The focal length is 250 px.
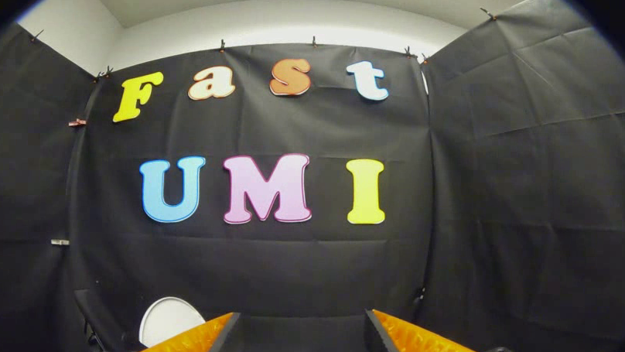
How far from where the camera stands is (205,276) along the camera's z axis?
34.88 inches

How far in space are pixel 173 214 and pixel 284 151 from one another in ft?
1.831

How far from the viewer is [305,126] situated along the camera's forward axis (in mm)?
1095

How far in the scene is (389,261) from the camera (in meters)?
0.979

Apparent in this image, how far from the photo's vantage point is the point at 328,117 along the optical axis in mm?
1119

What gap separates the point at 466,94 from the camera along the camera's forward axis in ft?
3.117

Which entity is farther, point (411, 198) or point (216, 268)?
point (411, 198)

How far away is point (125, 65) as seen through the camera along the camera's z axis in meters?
1.149

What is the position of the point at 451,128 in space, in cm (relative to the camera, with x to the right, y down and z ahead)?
(63.7, -27.7, 103.6)

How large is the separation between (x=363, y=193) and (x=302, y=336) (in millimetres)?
752

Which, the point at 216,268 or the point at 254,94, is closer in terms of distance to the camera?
the point at 216,268

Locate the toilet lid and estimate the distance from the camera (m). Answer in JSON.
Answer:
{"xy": [169, 319], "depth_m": 0.430}

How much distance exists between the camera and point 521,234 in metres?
0.637

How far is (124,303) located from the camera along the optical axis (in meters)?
0.797

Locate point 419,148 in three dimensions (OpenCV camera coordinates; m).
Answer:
(0.499, -0.163, 1.114)

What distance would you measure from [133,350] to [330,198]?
4.426 feet

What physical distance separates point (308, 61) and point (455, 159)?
2.931 ft

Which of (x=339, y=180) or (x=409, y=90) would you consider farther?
(x=409, y=90)
